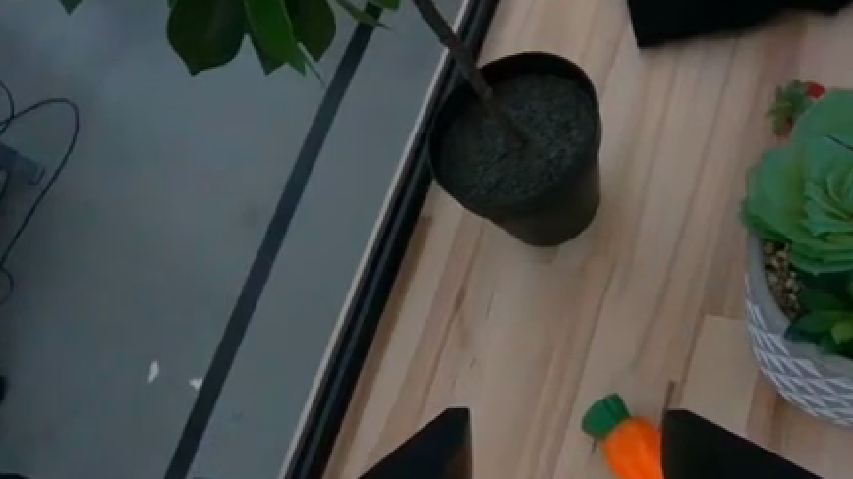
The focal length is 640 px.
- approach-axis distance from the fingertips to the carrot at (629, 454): 0.24 metres
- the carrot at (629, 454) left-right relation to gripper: Right
